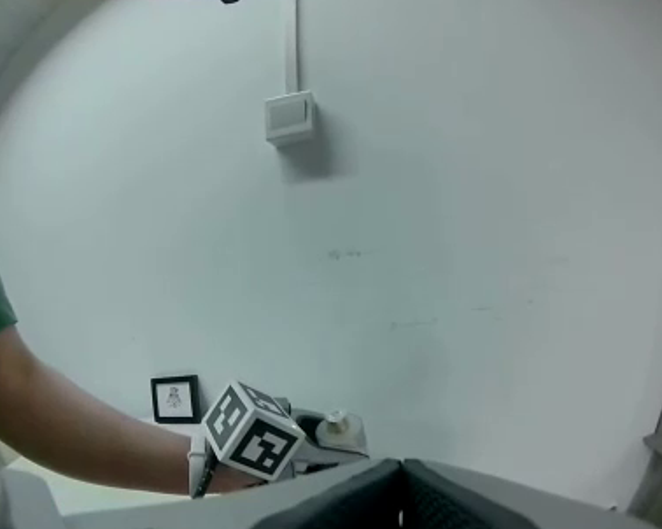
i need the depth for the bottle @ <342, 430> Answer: From where the picture was taken, the bottle @ <342, 430> is about 303 mm away.
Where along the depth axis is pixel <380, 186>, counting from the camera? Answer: In camera coordinates, pixel <380, 186> has a depth of 502 mm.
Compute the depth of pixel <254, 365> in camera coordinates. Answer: The camera sees pixel <254, 365> at a depth of 559 mm.
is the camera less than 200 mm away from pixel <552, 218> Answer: no
